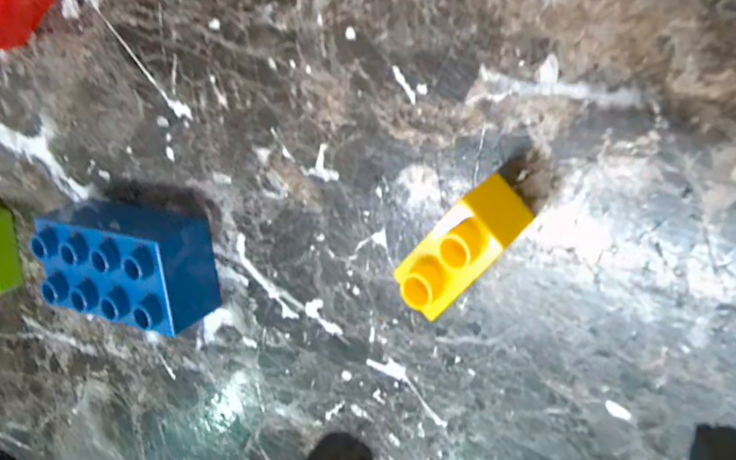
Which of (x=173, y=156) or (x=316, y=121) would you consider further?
(x=173, y=156)

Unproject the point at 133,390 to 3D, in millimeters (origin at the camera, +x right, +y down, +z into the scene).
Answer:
(-89, 57, 307)

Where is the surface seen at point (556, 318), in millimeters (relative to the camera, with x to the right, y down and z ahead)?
(52, 22, 171)

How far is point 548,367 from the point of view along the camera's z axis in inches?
7.01

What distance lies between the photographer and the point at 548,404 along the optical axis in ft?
0.60

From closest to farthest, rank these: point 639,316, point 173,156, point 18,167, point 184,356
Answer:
1. point 639,316
2. point 173,156
3. point 184,356
4. point 18,167

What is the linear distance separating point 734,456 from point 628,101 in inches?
3.11

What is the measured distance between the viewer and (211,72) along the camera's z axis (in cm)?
21.6

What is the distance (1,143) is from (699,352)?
28.0 cm

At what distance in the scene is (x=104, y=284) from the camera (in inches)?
9.97

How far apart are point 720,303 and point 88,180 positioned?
231 mm

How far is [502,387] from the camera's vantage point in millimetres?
190

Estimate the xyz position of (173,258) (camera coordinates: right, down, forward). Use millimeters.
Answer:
(-59, 6, 234)

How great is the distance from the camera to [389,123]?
181 millimetres

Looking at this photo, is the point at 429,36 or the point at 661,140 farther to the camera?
the point at 429,36

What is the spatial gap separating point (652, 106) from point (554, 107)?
24 mm

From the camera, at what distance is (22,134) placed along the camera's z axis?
0.29 meters

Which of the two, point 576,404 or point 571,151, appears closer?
point 571,151

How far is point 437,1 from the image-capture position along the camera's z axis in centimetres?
15.8

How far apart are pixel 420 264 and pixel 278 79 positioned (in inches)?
2.90

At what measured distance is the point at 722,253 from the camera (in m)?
0.14

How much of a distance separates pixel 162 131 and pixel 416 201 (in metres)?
0.10

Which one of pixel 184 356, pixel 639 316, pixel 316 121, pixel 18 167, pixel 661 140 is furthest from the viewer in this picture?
pixel 18 167
